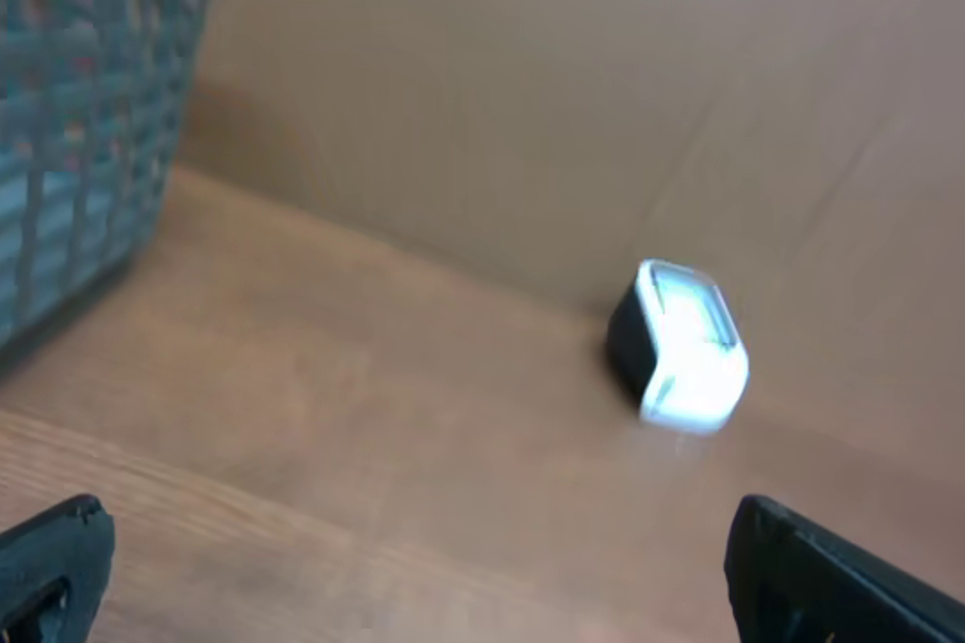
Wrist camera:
The forward distance from the fingertips along the gripper's axis to the basket near (8, 99) is 6 inches.
Relative to the gripper, the basket near (8, 99) is on the left.
